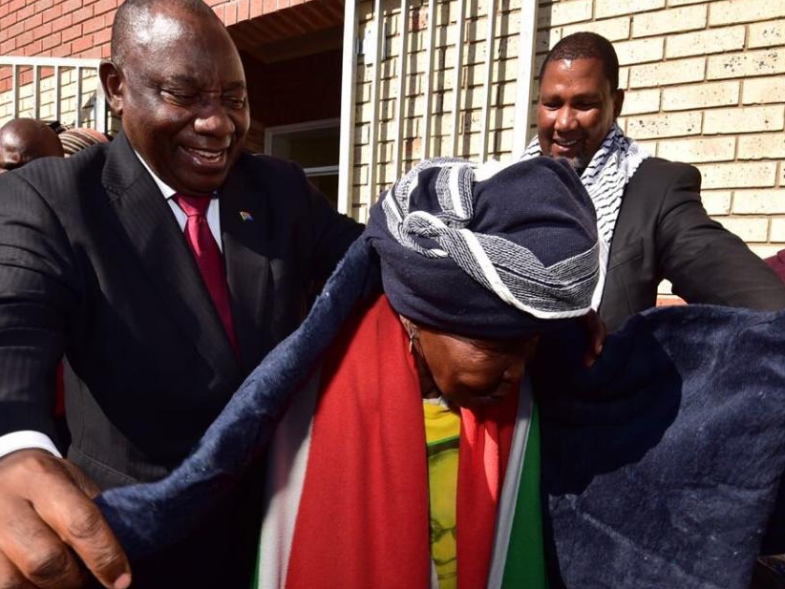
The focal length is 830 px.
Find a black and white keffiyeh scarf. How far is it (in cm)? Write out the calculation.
Pixel: (605, 179)
Opposite edges: (608, 263), (614, 124)
Apparent size = sqrt((614 - 608)**2 + (263 - 124)**2) = 139 px
Real size ~ 23.4 cm
Distance = focal length * real size / apparent size = 830 * 23.4 / 139 = 139.7 cm
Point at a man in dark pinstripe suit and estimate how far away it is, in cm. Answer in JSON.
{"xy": [121, 332], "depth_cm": 105.8}
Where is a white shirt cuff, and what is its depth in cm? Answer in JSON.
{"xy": [0, 452], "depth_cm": 72.6}
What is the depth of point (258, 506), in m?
0.813
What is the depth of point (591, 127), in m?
1.465
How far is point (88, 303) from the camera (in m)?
1.041
